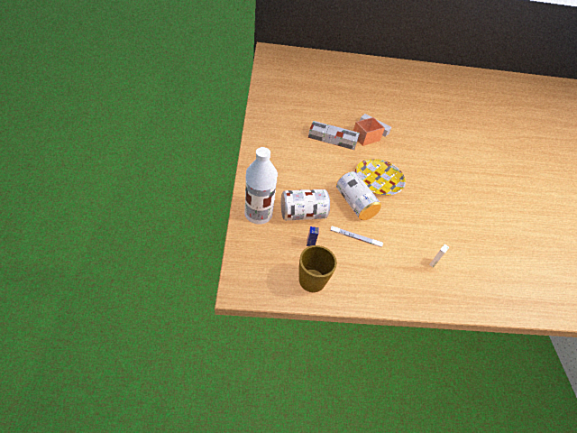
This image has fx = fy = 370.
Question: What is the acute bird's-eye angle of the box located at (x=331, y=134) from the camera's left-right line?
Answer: 16 deg.

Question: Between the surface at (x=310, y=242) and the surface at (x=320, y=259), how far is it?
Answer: 7.0 centimetres.

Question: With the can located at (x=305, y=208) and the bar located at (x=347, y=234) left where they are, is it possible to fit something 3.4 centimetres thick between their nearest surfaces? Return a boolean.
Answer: False

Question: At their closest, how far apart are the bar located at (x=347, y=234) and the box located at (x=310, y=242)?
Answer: 5.2 centimetres.

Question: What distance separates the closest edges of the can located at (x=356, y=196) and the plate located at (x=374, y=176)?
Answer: 1.4 centimetres.

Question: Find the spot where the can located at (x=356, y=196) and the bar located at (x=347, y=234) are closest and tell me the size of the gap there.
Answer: 4.4 centimetres.

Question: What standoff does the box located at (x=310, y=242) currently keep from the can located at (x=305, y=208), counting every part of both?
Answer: 4.3 centimetres.

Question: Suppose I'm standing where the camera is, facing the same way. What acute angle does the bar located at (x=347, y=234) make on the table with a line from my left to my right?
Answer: 18 deg.

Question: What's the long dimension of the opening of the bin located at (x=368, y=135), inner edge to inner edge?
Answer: 6.4 centimetres.

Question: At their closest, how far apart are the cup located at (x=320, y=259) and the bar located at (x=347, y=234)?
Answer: 12.2 centimetres.

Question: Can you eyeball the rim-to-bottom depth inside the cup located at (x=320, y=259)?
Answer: 7.7 centimetres.

